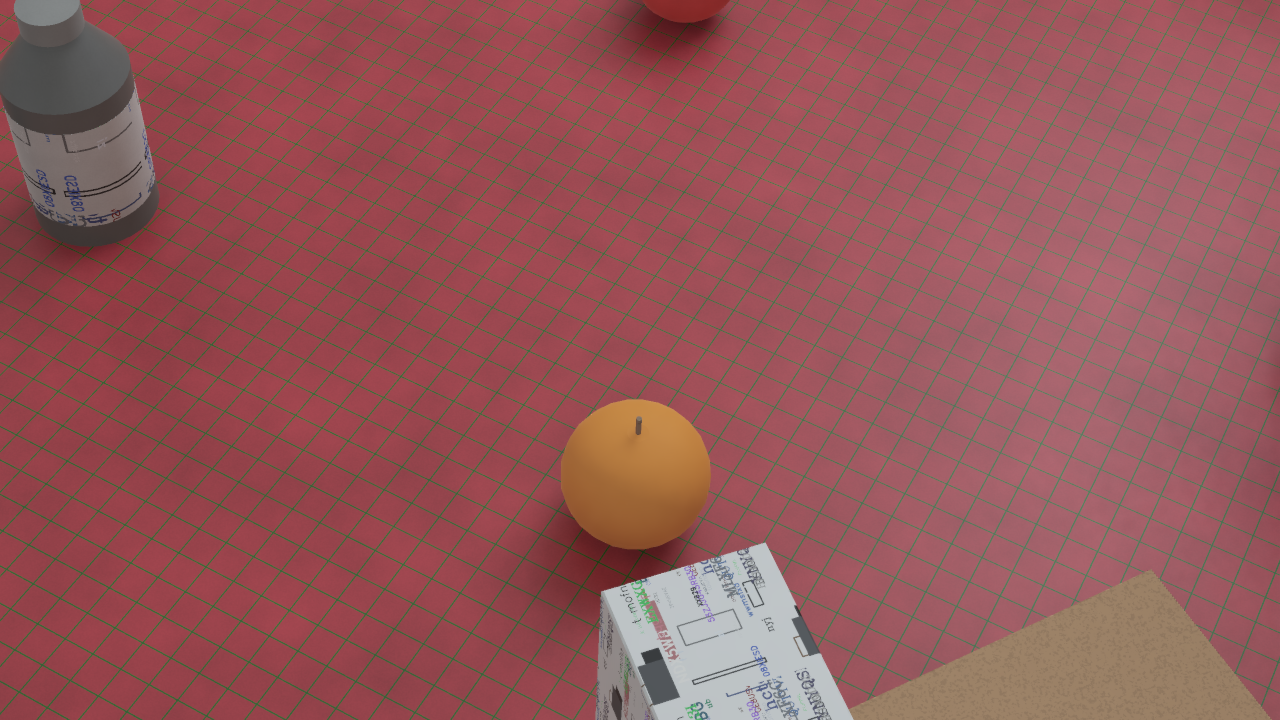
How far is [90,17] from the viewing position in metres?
1.091

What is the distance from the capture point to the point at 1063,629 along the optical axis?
2.695 ft

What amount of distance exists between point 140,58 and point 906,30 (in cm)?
43.4

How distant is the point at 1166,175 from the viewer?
3.427 feet

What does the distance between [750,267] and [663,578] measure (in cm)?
34.5

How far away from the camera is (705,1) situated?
3.530ft

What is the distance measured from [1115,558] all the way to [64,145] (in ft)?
1.750

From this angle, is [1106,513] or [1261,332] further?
[1261,332]

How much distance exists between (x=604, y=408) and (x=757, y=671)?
23.3 cm

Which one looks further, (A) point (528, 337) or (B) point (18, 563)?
(A) point (528, 337)

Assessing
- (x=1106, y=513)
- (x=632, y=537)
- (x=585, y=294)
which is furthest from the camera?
(x=585, y=294)

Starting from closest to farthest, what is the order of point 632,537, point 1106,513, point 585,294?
point 632,537 < point 1106,513 < point 585,294

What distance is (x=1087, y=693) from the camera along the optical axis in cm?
80.2

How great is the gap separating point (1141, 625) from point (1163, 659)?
0.018 m

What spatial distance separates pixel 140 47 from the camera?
1077 millimetres

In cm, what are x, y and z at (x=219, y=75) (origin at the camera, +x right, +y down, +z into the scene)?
(-23.3, -15.7, 106.5)

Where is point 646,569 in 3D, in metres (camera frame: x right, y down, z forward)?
(0.003, 0.095, 0.871)

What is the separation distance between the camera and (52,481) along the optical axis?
88.9 cm

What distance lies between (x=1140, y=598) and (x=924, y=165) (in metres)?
0.302

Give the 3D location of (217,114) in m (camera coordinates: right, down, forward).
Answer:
(-0.229, -0.133, 1.045)

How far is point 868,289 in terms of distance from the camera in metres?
0.984

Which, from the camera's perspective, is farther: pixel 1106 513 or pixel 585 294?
pixel 585 294

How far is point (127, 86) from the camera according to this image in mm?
930
